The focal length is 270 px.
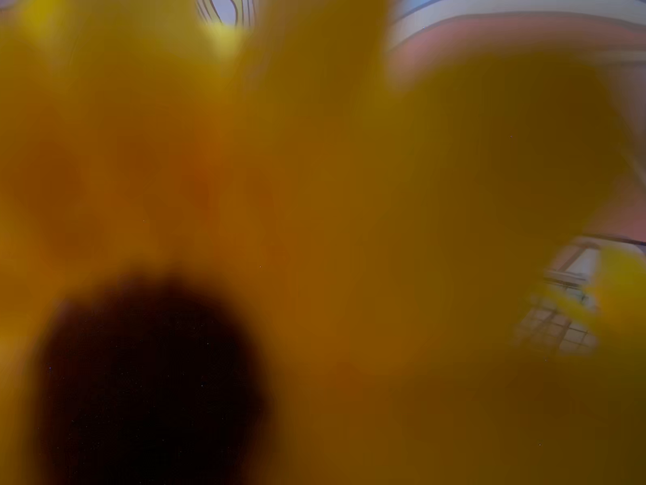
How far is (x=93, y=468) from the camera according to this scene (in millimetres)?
59

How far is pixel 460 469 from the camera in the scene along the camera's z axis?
85 millimetres

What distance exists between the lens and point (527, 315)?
0.123 m

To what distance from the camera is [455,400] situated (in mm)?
108

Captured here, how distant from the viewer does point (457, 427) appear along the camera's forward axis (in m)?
0.077

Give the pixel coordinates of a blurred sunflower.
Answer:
(162,251)

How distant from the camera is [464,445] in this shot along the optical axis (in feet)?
0.244

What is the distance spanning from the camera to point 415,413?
0.099 meters
